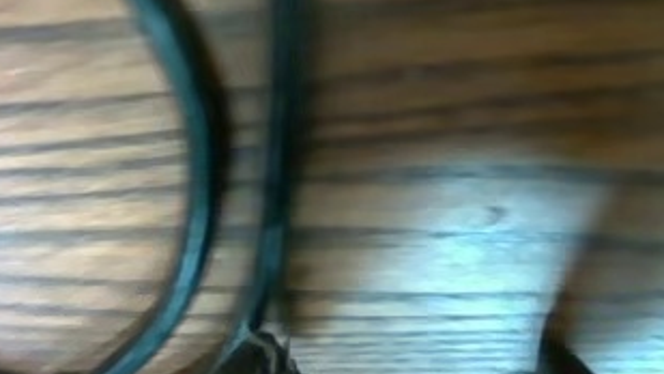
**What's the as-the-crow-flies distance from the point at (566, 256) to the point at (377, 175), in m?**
0.026 metres

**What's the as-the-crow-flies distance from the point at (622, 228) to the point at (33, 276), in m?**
0.089 metres

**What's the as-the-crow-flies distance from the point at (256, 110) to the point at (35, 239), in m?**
0.046 metres

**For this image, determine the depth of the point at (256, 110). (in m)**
0.087 metres

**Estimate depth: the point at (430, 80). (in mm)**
78 millimetres

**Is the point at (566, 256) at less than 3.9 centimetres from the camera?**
nope

